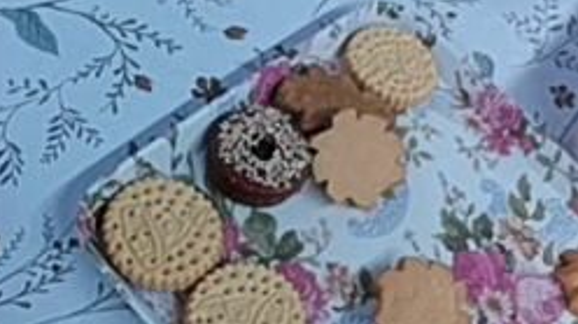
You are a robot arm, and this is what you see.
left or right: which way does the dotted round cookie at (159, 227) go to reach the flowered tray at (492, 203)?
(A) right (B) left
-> A
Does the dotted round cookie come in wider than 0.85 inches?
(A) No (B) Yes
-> B
